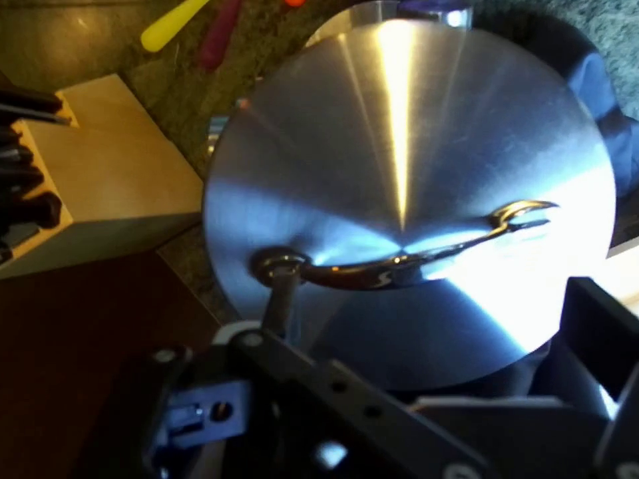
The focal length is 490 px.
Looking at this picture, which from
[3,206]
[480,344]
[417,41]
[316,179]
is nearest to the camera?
[417,41]

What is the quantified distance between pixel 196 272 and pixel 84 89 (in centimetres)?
26.2

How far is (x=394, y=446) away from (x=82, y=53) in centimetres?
57.1

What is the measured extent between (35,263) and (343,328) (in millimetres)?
310

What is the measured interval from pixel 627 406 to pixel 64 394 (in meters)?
0.465

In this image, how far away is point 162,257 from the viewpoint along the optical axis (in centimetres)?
63.4

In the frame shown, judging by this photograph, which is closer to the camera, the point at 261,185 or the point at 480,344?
the point at 261,185

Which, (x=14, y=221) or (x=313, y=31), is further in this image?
(x=313, y=31)

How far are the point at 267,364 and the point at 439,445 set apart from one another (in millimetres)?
43

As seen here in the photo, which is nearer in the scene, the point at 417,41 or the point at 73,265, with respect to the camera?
the point at 417,41

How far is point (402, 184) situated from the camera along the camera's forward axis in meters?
0.205

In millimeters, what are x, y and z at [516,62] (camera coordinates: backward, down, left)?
(-187, -69, -76)

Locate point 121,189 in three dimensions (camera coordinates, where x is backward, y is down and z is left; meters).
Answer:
(-0.435, -0.043, 0.173)

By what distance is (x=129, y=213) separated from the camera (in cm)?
42.8

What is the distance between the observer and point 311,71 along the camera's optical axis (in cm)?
19.5

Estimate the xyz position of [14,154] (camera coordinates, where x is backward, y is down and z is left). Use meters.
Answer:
(-0.362, -0.062, 0.220)

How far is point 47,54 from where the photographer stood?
1.739ft

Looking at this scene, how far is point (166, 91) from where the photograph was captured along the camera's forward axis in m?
0.537

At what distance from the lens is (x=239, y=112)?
203mm

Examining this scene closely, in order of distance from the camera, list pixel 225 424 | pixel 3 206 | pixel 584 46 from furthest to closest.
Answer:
pixel 584 46, pixel 3 206, pixel 225 424

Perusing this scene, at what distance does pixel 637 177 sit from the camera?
0.505m

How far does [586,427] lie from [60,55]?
594 mm

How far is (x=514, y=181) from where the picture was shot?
0.202 meters
